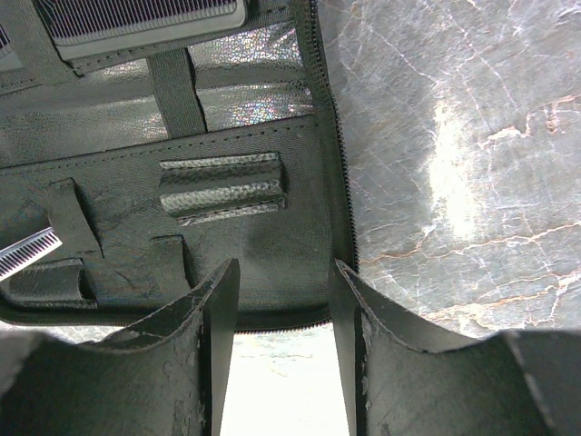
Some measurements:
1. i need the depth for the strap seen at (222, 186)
143 mm
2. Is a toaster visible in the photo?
No, there is no toaster.
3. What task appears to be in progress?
Packing or unpacking a case of combs.
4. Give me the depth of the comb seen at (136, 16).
122 mm
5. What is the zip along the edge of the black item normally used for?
It is used to fasten and unfasten the item.
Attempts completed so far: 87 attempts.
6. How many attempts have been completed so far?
87 attempts.
